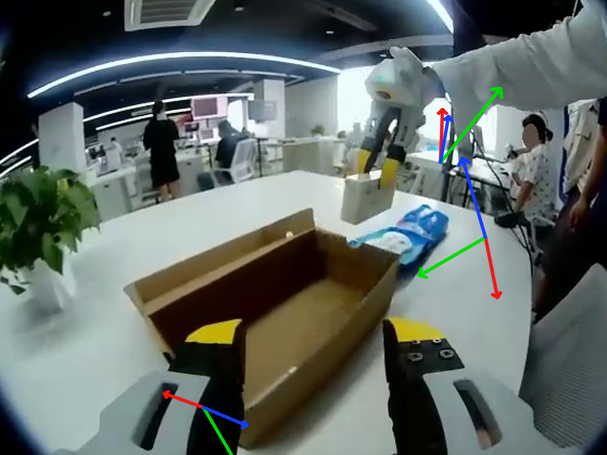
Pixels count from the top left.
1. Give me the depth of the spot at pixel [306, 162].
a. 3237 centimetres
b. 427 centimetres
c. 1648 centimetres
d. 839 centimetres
b
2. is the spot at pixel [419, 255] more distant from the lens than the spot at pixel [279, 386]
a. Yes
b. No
a
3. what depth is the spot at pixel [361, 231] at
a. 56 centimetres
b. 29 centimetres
a
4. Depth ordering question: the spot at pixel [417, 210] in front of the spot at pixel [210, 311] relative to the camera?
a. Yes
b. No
b
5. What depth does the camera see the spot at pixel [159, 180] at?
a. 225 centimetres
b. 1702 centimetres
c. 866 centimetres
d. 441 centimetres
a
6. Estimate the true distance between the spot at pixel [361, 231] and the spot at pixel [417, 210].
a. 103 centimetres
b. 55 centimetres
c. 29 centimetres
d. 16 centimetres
d
